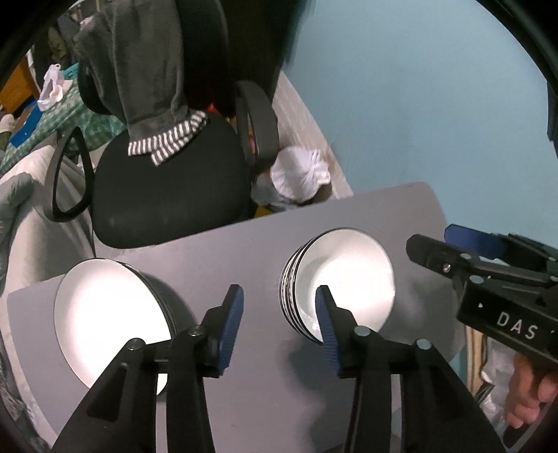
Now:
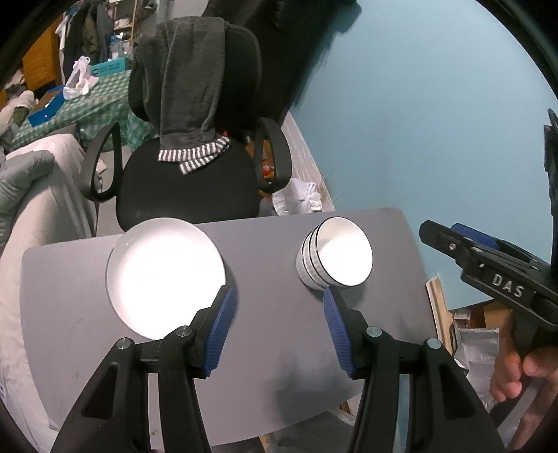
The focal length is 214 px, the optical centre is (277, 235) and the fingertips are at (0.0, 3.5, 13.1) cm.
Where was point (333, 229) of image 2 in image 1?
[334, 244]
